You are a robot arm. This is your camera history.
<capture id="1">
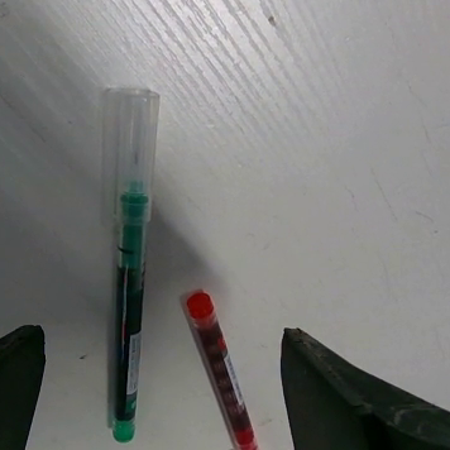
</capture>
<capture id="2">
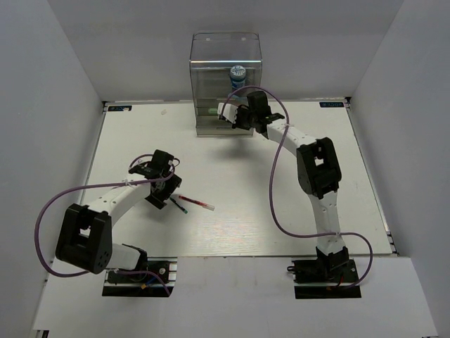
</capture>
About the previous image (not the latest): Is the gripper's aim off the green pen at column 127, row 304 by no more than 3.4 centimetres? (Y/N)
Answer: Y
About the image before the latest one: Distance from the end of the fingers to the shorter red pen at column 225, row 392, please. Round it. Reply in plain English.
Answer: Distance from the fingertips to the shorter red pen at column 225, row 392: 7 centimetres.
